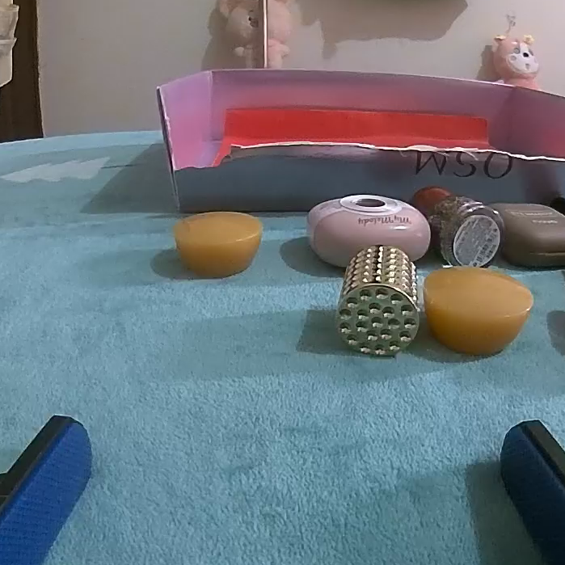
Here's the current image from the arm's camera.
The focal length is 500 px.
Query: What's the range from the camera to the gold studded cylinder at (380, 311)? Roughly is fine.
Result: 14 cm, roughly.
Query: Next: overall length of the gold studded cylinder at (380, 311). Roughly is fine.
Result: Around 4 cm, longest side.
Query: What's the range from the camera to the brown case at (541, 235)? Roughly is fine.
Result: 20 cm from the camera.
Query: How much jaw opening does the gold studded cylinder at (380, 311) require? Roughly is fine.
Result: Looks like 2 cm.
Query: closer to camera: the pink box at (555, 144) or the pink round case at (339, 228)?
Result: Looks like the pink round case.
